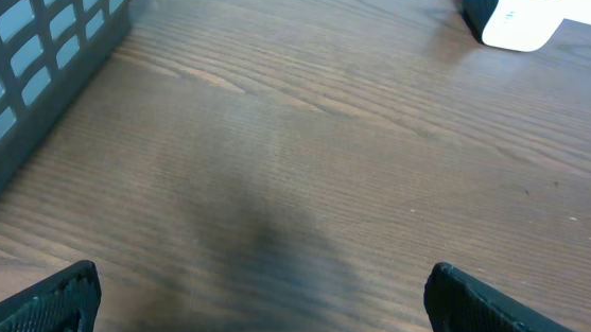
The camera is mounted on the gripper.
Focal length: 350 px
**Question:** Distance from the jaw tips to the tall grey plastic basket located at (22, 27) along the approach axis (m)?
**Answer:** 0.112 metres

**Question:** Please say whether the tall grey plastic basket located at (22, 27) lies to the right of the robot's hand. (yes/no)
**Answer:** no

**Question:** Where does the tall grey plastic basket located at (22, 27) lie vertically with respect to the gripper's line of approach, according to the wrist camera (m)?
**Answer:** 0.057 metres up

